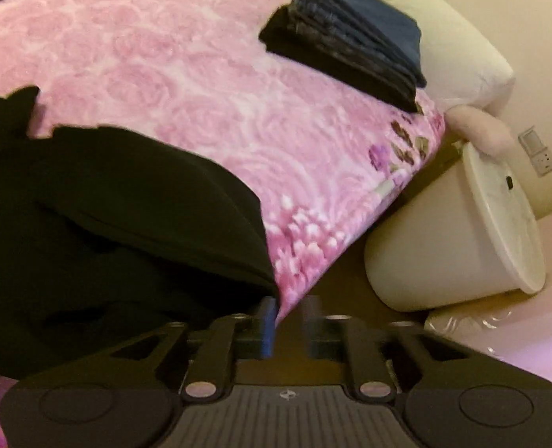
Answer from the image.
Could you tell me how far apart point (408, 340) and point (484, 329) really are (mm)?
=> About 802 millimeters, straight-line.
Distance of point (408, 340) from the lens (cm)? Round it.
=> Roughly 7 centimeters from the viewpoint.
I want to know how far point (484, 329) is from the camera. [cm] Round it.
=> Maybe 62 centimeters.
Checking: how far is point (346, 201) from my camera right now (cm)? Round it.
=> I'd say 37 centimeters.
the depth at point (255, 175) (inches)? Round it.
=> Depth: 13 inches.
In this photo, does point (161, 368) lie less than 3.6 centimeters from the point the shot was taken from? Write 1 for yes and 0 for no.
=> 0
